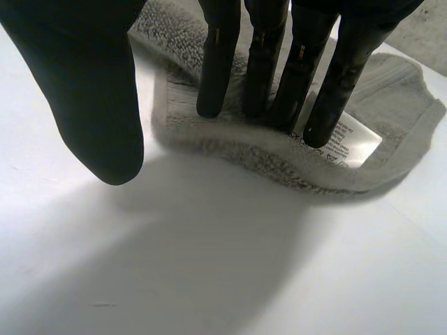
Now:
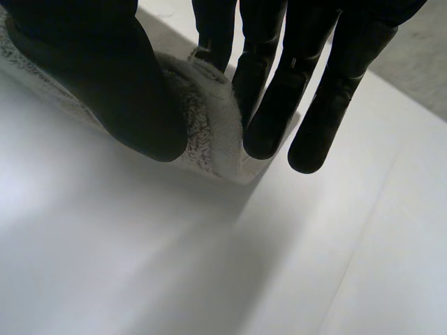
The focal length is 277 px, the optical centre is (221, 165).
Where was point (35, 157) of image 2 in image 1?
[46, 160]
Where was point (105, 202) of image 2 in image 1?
[140, 239]
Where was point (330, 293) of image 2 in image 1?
out of view
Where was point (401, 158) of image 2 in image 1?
out of view
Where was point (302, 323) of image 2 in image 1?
out of view
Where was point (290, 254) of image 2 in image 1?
out of view
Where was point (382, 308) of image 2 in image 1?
out of view
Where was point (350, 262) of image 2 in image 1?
out of view
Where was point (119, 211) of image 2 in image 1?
[159, 255]
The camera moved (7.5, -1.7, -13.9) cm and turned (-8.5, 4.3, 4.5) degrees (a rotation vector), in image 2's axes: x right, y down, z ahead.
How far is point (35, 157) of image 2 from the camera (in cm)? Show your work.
Match in image 1: (46, 160)
Lens distortion: small
With the camera's turn undone = (46, 160) rotated by (8.5, -4.3, -4.5) degrees = (12, 133)
Disparity in y = 133 - 157 = -24 px
Pixels from centre = 133 - 165 = -32 px
Depth = (focal length · move down - pixels from centre · move ahead) / disparity = (277 · (-1.7) - (-32) · (-13.9)) / (-24) = (-470.9 - 444.8) / (-24) = -915.7 / (-24) = 38.2 cm
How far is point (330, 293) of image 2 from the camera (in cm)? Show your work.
Match in image 1: out of view, so can't triangulate
Depth by eye ≈ 39.0 cm
